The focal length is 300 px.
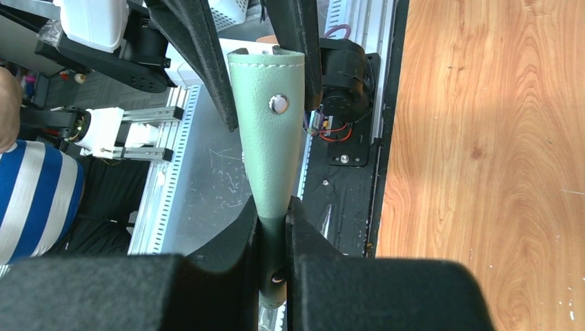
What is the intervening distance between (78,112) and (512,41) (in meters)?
0.998

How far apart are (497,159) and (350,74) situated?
8.64 inches

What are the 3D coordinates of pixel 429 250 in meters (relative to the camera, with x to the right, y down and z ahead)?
(0.186, 0.116, 0.393)

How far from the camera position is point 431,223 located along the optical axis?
0.400m

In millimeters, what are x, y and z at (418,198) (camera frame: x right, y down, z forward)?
(181, 50, 417)

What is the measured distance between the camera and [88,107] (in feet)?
9.844

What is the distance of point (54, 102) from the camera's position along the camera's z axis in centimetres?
356.6

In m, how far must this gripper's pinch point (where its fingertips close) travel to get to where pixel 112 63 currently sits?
0.322

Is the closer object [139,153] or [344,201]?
[344,201]

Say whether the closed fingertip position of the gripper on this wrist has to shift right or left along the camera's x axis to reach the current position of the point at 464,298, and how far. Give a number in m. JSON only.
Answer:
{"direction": "right", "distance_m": 0.025}

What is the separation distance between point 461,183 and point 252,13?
58.1 cm

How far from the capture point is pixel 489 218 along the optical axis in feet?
1.206

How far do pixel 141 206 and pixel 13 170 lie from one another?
40.8 cm

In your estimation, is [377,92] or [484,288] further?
[377,92]

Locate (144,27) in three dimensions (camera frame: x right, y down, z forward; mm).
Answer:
(-182, -170, 368)

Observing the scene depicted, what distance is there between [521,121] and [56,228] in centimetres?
113.9

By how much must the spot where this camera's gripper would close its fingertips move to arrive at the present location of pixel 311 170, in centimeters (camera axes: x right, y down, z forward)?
(4.4, -0.8, 36.7)

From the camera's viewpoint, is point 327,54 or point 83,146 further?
point 83,146

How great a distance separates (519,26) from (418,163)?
23.0cm

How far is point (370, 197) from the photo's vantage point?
1.493 ft

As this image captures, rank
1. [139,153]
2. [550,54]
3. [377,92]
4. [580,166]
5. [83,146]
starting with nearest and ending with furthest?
[580,166]
[550,54]
[377,92]
[139,153]
[83,146]

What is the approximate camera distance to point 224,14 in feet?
2.172

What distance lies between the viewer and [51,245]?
2.878 feet

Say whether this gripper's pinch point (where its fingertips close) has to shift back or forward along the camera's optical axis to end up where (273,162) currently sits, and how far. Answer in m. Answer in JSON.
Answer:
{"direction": "back", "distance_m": 0.049}

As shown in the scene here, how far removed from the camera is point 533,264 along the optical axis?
0.335 metres

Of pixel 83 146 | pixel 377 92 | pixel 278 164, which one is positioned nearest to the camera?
pixel 278 164

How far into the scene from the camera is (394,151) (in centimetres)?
45.2
